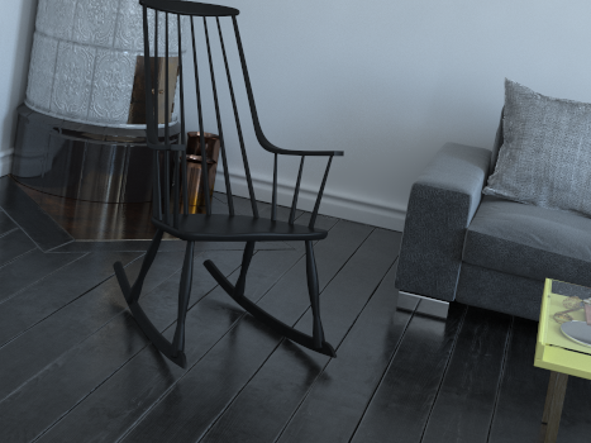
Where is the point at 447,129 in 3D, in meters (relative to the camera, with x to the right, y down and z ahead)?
(0.70, -0.42, 5.15)

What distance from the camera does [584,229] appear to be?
4206 millimetres

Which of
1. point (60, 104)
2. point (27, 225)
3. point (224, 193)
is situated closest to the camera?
point (27, 225)

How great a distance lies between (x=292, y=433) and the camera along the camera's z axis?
10.1 feet

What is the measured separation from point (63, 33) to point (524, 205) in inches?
82.2

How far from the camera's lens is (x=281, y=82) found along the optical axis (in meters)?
5.29

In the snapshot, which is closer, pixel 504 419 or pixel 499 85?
pixel 504 419

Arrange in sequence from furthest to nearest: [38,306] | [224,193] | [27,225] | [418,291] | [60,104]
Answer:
[224,193], [60,104], [27,225], [418,291], [38,306]

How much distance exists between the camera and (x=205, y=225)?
11.5 ft

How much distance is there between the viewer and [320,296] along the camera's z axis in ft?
13.7

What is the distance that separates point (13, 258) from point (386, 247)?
170 cm

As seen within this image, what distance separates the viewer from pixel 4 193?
4846mm

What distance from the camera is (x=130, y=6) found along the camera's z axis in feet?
15.6

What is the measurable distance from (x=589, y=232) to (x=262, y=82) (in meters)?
1.82

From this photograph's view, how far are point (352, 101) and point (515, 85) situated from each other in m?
0.93

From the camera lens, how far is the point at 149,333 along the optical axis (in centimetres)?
353

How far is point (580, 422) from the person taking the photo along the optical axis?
136 inches

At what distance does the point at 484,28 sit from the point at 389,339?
5.85 ft

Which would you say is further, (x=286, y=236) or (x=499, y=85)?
(x=499, y=85)

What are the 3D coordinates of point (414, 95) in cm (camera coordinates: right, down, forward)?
(55, -58, 515)

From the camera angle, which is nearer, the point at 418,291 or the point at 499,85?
the point at 418,291

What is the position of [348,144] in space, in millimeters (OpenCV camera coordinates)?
(251, -361, 5279)

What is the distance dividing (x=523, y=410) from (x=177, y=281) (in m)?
1.31
